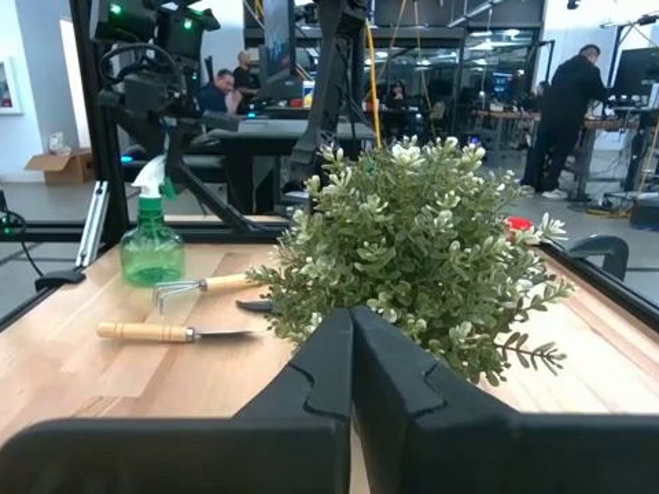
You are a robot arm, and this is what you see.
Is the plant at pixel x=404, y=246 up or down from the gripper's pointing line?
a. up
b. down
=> b. down
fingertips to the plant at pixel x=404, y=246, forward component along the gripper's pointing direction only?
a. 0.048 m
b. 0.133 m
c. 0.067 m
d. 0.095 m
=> b. 0.133 m
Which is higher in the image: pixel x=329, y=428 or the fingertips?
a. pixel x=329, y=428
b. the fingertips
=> b. the fingertips
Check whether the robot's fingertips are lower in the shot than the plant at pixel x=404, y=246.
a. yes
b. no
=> a. yes
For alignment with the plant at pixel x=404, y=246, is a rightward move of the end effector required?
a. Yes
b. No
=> a. Yes
